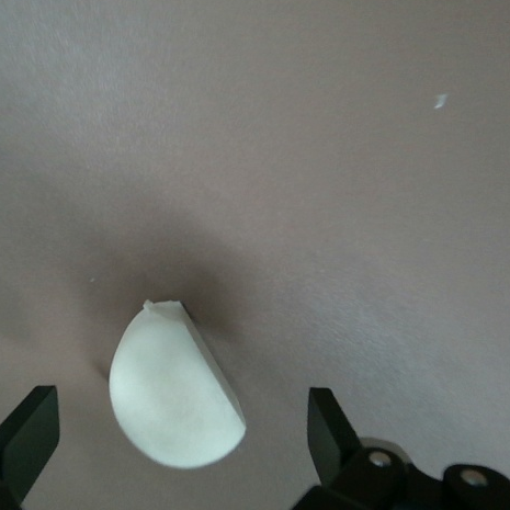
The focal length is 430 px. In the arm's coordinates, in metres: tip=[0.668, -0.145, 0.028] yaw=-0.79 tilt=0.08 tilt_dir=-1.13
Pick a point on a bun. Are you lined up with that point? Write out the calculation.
Bun: at (174, 387)
Going straight down, the gripper lands at: (182, 409)
Offset right in the picture ≈ -0.004 m
Offset up in the picture ≈ 0.009 m
Picture right, in the arm's axes = (cos(yaw), sin(yaw)) = (cos(-0.79), sin(-0.79)) = (0.704, -0.710)
Picture up, in the arm's axes = (-sin(yaw), cos(yaw)) = (0.710, 0.704)
Move = offset right * picture right + offset up * picture up = -0.004 * (0.704, -0.710) + 0.009 * (0.710, 0.704) = (0.004, 0.009) m
New position = tip + move = (0.668, -0.145) + (0.004, 0.009) = (0.672, -0.136) m
Length of the move = sqrt(0.004^2 + 0.009^2) = 0.010 m
Lined up (within 0.02 m)? 0.010 < 0.02, so yes
